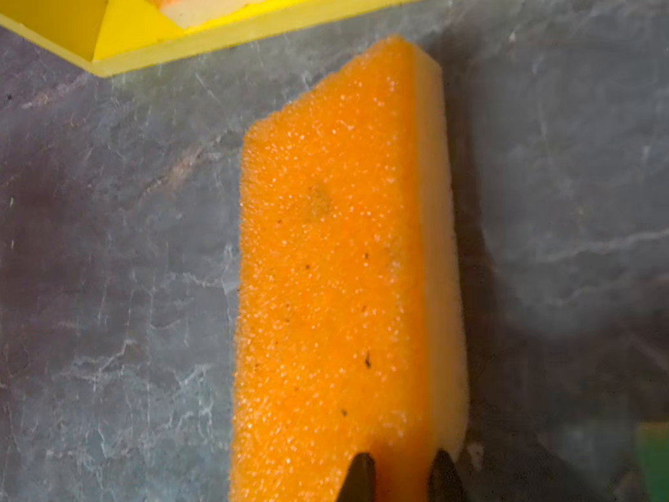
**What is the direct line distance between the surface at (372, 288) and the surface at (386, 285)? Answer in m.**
Approx. 0.004 m.

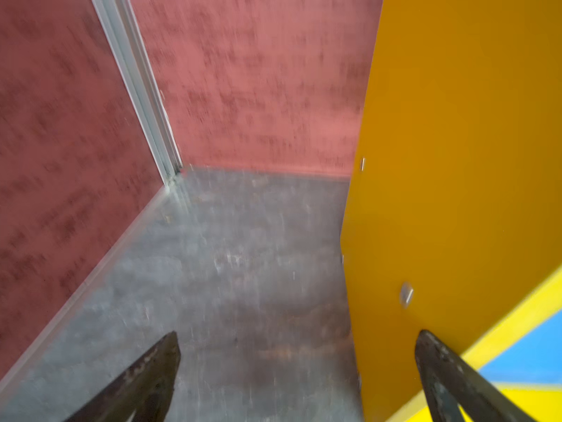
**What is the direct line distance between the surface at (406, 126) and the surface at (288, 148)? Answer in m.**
Approx. 0.347 m.

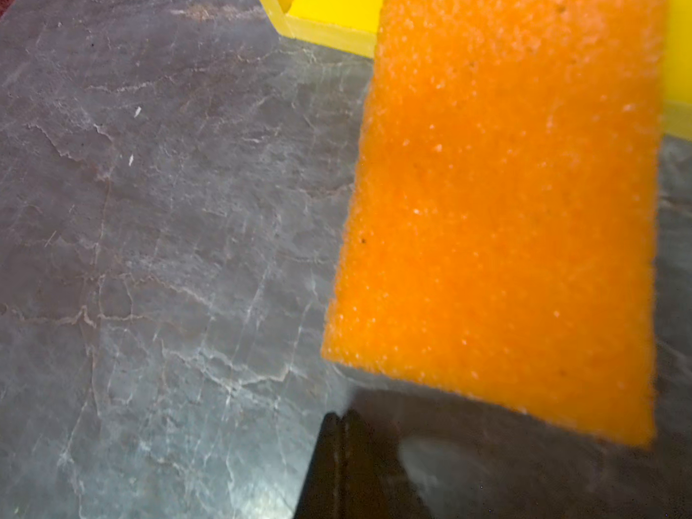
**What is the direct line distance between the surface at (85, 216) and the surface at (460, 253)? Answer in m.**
Approx. 0.182 m.

